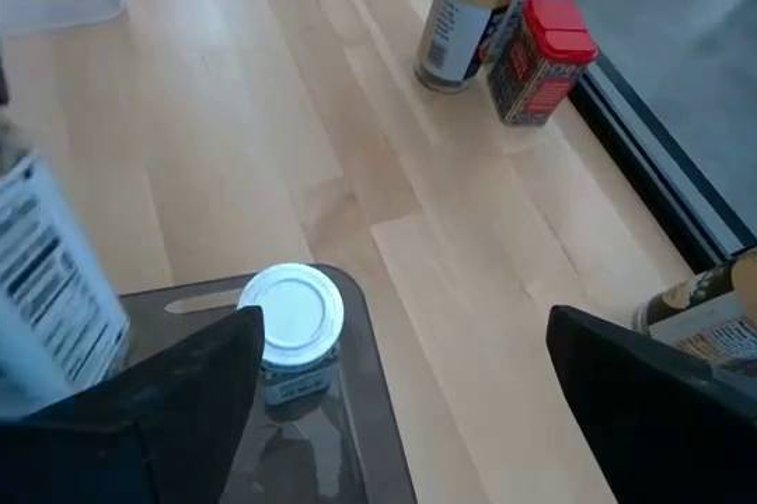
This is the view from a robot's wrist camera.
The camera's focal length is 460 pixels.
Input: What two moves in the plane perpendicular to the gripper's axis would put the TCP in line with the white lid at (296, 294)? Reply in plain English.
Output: The in-plane displacement from the gripper axis to the white lid at (296, 294) amounts to 4.0 centimeters left and 3.0 centimeters down.
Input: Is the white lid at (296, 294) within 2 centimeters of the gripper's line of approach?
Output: No.
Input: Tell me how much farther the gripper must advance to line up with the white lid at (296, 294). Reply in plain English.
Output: The fingertips would come level with the white lid at (296, 294) after a forward move of 8.1 centimeters.
